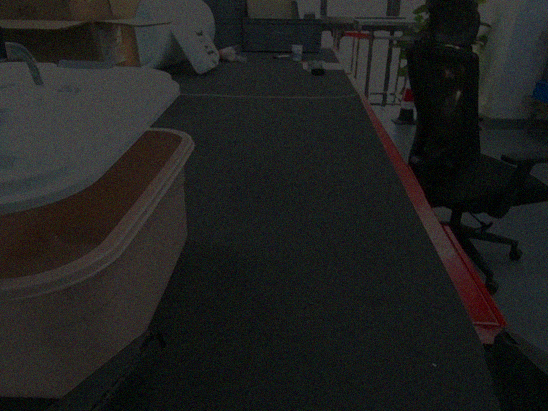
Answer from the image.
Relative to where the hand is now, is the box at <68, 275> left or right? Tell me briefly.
Left, as far as I can tell.

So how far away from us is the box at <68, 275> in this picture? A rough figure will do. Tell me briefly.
Looks like 0.24m.

